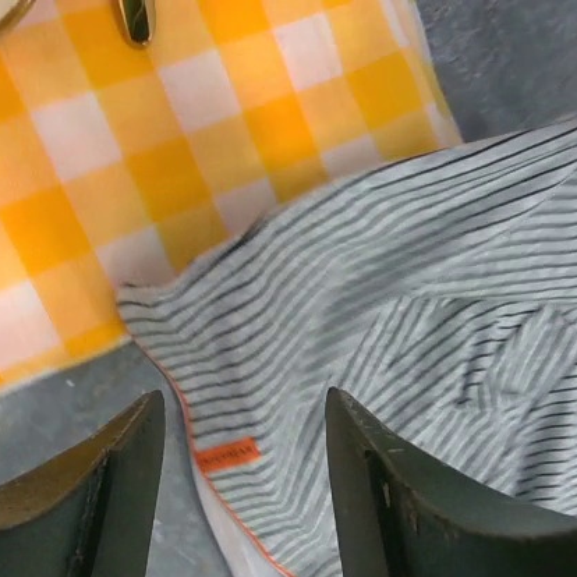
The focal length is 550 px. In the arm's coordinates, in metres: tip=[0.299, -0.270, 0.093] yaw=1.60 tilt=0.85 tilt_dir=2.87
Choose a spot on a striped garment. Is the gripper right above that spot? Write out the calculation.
Striped garment: pixel (432, 286)
Spot straight below the gripper: (187, 369)
Error right in the picture ≈ 0.108 m
Error up in the picture ≈ 0.033 m
Picture right, in the arm's axes = (cos(yaw), sin(yaw)) = (cos(1.60), sin(1.60)) = (-0.029, 1.000)
Picture up, in the arm's axes = (-sin(yaw), cos(yaw)) = (-1.000, -0.029)
Move = error right × picture right + error up × picture up = 0.108 × (-0.029, 1.000) + 0.033 × (-1.000, -0.029) = (-0.036, 0.107) m
New position = tip + move = (0.299, -0.270) + (-0.036, 0.107) = (0.263, -0.163) m
Length of the move = √((-0.036)² + 0.107²) = 0.113 m
Lined up (within 0.02 m)? 0.113 ≥ 0.02, so no
